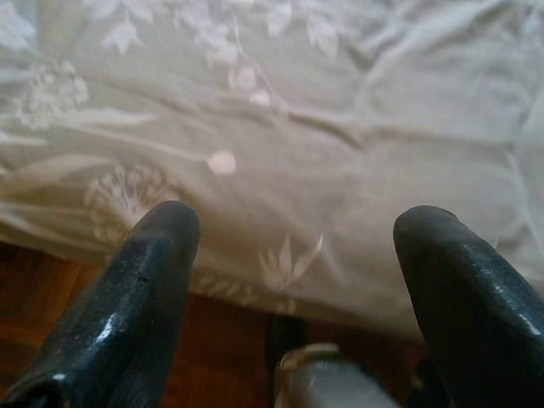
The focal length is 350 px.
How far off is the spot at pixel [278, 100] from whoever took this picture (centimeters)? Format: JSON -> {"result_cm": 28.5}
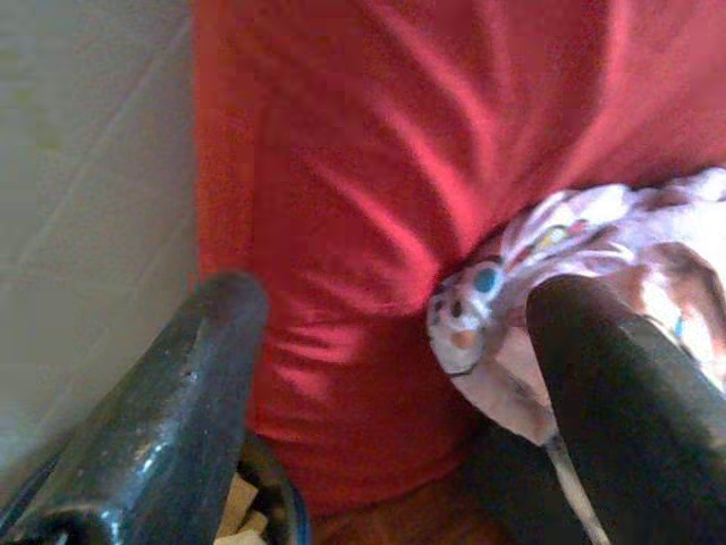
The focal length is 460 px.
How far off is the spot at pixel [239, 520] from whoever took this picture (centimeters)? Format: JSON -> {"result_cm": 56.1}
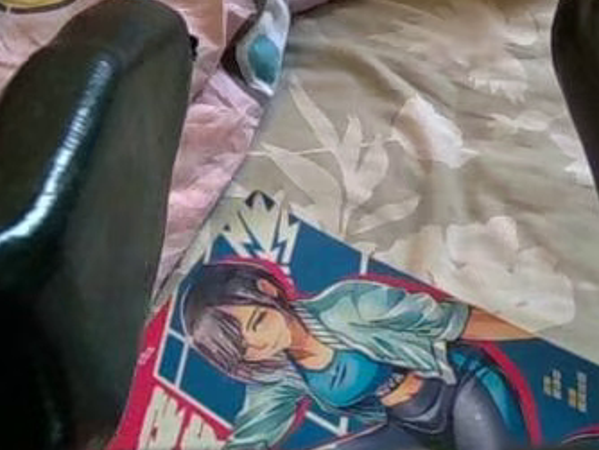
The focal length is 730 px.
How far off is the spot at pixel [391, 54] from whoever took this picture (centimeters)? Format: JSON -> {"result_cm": 43.2}
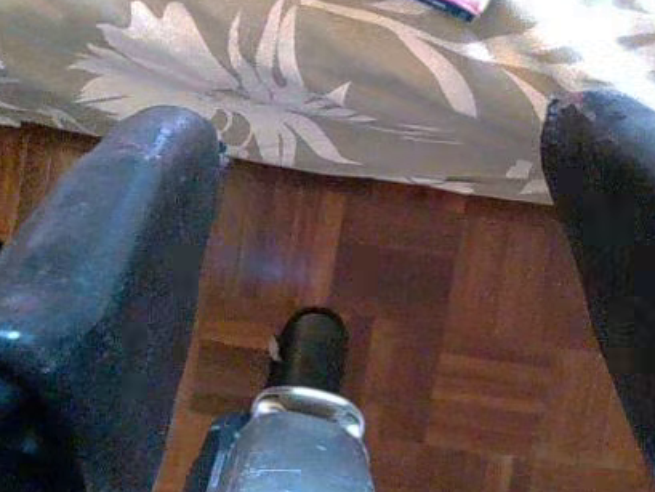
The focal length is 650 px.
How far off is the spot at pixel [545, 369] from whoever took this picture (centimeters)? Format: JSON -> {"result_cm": 71.0}
